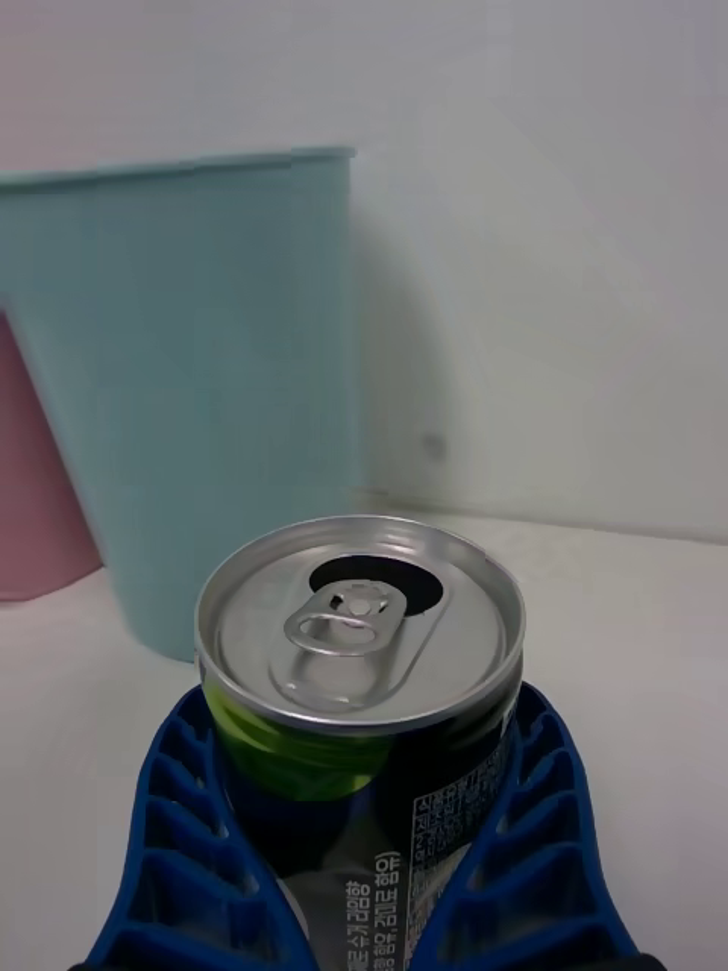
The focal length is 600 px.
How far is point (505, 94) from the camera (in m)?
0.28
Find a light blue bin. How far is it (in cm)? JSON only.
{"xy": [193, 366], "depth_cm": 21.8}
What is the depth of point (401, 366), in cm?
36.6
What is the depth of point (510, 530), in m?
0.38
